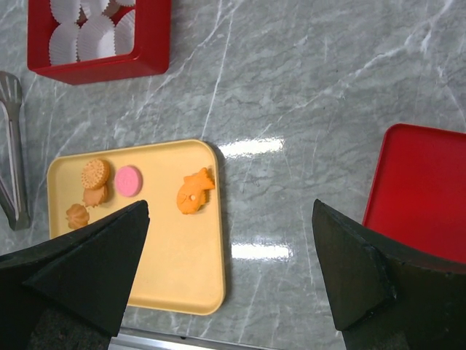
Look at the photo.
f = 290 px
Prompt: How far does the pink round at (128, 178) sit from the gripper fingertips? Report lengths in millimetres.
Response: about 297 mm

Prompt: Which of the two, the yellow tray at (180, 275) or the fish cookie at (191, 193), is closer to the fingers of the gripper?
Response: the fish cookie

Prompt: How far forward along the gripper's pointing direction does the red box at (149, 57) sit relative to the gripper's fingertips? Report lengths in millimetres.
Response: about 255 mm

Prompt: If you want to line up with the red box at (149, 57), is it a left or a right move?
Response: left

